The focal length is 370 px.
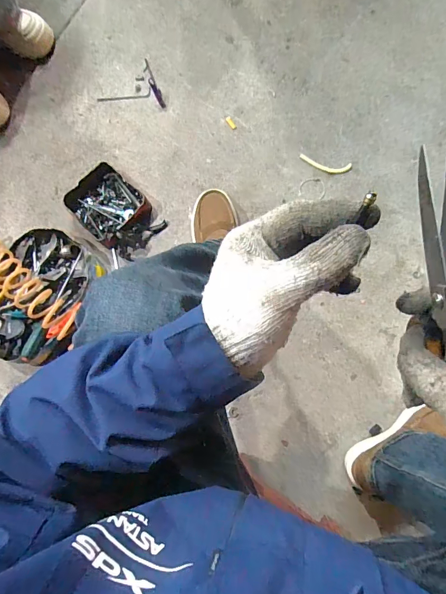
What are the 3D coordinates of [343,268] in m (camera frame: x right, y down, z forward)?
(0.075, -0.018, 0.229)

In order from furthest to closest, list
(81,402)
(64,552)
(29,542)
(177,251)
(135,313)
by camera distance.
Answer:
(177,251) → (135,313) → (81,402) → (29,542) → (64,552)

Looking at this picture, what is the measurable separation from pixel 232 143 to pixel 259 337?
0.758m

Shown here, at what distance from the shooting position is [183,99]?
35.53 inches

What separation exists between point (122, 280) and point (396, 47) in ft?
3.024

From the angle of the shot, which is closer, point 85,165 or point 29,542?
point 29,542

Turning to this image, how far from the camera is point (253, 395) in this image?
81.7cm

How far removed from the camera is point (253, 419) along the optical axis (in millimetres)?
812

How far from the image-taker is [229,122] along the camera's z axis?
887mm

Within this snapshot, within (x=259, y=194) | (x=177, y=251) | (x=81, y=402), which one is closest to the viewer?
(x=81, y=402)

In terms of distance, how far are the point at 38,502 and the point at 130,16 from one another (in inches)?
42.76

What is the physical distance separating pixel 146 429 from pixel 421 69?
3.314 ft

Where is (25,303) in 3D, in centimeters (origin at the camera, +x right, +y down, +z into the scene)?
(-42.7, 1.5, 79.2)

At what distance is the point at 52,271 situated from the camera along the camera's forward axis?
0.846 m

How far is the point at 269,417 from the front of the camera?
80.9 cm

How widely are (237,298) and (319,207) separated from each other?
81mm

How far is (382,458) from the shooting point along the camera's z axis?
26.13 inches

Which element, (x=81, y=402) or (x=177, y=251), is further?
(x=177, y=251)

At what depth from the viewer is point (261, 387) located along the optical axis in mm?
817

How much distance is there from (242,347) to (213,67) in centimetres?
89.4

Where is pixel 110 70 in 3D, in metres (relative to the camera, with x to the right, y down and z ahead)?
(-0.282, -0.565, 0.916)

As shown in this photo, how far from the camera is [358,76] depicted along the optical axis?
0.868 m

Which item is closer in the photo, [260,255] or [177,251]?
[260,255]
